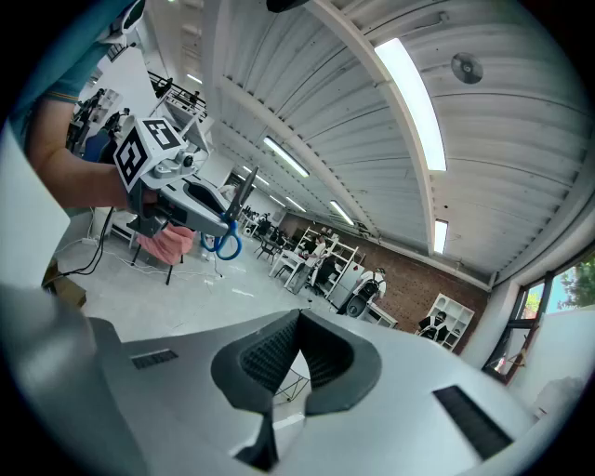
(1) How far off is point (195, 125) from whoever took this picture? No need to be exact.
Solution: Point (195, 125) is at a depth of 5 ft.
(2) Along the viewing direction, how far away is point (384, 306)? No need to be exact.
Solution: The range from the camera to point (384, 306) is 12 ft.
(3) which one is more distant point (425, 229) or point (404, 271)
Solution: Between point (425, 229) and point (404, 271), the one lying at greater depth is point (404, 271).
